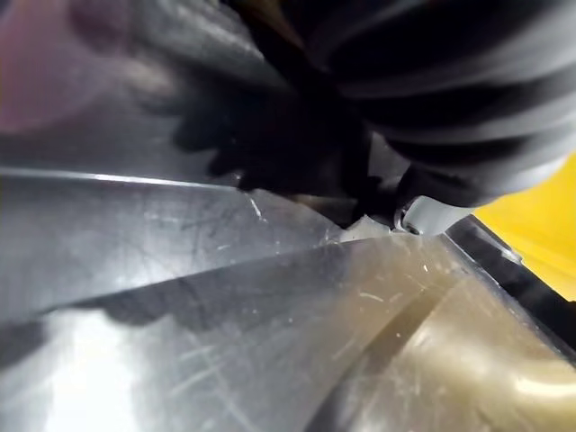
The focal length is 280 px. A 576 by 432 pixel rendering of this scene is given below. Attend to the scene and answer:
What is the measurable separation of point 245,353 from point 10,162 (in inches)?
2.89

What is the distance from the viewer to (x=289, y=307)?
0.312 feet

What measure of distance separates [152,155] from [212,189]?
2.2cm

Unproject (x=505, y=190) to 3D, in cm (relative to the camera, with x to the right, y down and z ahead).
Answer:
(6.2, -1.2, 8.4)

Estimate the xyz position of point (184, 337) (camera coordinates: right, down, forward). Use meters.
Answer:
(-0.027, 0.026, 0.069)

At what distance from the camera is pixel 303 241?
0.115 meters

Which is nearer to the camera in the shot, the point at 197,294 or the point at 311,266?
the point at 197,294

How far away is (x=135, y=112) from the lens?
0.076m

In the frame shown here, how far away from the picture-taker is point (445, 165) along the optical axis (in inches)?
3.23

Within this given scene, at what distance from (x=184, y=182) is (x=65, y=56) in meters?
0.041

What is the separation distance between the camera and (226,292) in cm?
8.3

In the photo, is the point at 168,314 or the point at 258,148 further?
the point at 258,148

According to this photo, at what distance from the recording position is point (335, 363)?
0.302 ft

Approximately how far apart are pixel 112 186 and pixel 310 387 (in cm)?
8.0

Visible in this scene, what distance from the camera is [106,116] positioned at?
7.3 cm

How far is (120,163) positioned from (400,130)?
80 mm

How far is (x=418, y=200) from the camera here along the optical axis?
10.7cm

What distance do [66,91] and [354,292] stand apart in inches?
4.40

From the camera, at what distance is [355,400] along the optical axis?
87 mm

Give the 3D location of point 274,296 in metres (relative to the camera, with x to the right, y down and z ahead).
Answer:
(-0.006, 0.021, 0.094)

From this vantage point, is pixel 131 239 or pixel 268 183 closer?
pixel 131 239
